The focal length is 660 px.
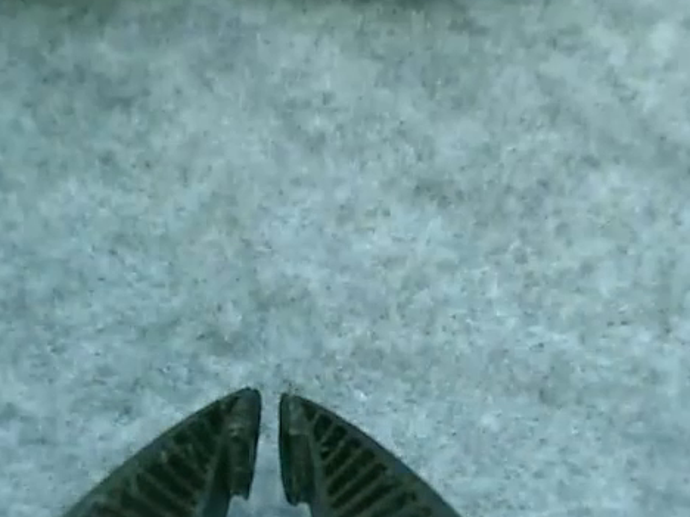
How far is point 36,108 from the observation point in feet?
0.446

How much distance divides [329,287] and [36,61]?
7.7 cm

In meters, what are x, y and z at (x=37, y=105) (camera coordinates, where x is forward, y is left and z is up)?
(0.136, 0.063, 0.031)

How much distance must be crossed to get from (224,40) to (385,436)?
0.089 metres

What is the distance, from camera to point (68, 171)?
13.4 centimetres

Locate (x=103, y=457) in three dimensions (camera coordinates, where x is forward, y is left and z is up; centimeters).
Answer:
(12.6, 4.7, -3.9)

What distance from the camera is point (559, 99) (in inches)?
5.74

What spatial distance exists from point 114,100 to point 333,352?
0.226 feet

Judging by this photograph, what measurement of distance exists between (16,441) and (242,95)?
82mm

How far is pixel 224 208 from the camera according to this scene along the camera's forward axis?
0.444ft

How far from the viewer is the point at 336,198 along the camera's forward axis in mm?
138

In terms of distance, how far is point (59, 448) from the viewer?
4.93 inches

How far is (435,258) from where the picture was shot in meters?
0.138

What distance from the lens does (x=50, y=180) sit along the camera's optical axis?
13.3 centimetres

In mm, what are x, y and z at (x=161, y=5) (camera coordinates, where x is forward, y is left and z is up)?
(142, 39, 54)

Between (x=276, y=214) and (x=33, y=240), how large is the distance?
49 mm

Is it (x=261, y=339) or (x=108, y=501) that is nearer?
(x=108, y=501)

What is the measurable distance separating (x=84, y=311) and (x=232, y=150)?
0.044 metres

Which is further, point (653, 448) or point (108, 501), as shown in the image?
point (653, 448)

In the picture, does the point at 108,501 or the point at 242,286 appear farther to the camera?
the point at 242,286

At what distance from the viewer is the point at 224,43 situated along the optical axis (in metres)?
0.142
